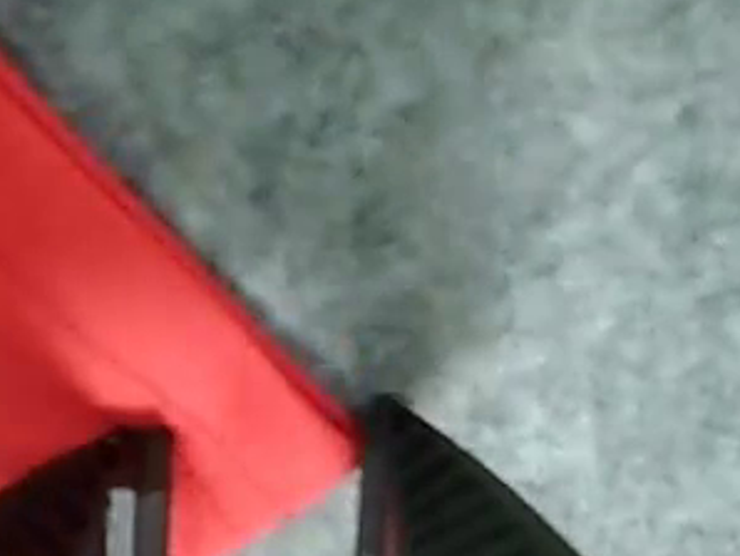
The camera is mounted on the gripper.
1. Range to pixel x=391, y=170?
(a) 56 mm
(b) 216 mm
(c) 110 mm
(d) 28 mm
c
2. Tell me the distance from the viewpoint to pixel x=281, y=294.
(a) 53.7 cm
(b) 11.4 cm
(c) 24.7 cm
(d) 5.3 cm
b
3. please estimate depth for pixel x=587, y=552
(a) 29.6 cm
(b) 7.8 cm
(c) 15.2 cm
c
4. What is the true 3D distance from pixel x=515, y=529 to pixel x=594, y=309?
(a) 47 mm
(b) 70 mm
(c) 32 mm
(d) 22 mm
c
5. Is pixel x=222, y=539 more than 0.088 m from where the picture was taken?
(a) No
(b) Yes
b
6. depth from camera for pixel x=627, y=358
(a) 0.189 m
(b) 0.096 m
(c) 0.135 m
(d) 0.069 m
c
